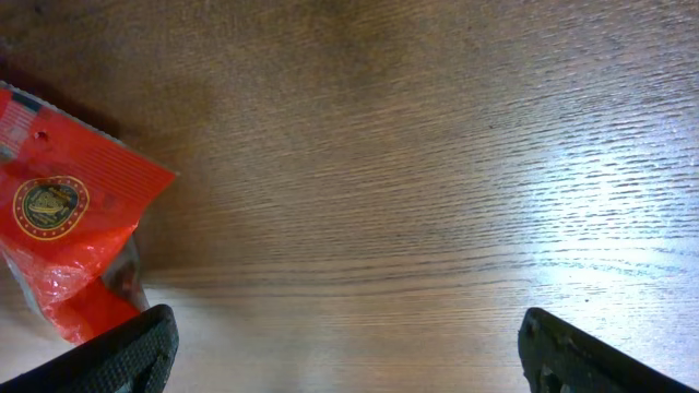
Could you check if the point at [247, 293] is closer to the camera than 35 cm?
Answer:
yes
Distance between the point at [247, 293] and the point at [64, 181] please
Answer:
~113 mm
